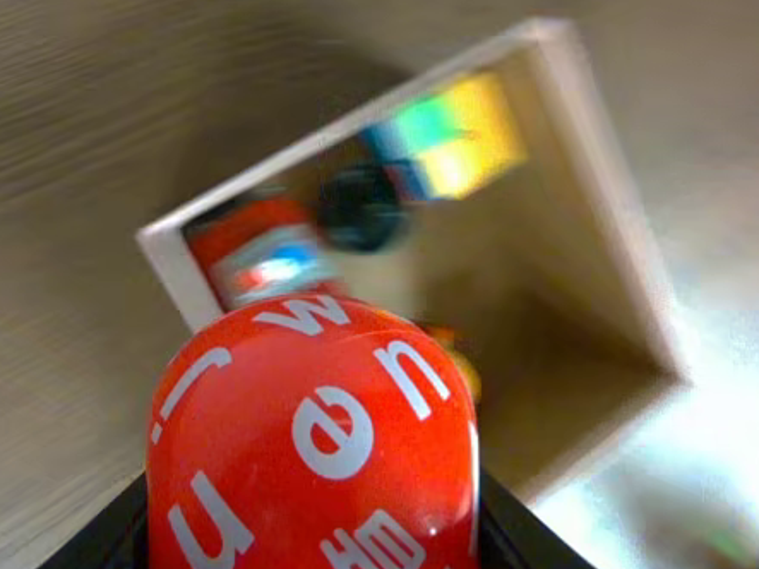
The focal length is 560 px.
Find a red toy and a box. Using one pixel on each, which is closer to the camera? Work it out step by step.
Red toy: pixel (310, 458), depth ~ 6.9 cm
Box: pixel (519, 264), depth ~ 35.0 cm
Depths: 6.9 < 35.0
Closer to the camera: red toy
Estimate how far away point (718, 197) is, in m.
0.393
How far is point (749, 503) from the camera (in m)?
0.428
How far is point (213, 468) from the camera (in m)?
0.070
